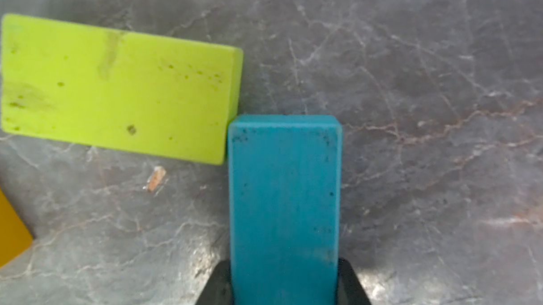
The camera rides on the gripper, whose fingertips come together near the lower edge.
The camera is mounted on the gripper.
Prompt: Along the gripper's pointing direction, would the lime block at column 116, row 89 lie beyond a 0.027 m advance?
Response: Nope

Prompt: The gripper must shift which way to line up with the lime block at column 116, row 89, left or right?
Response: Should be left.

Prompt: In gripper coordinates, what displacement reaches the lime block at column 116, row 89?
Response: The gripper should go 0.046 m to the left, 0.058 m up and 0.011 m forward.

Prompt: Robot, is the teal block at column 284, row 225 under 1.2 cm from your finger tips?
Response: Nope

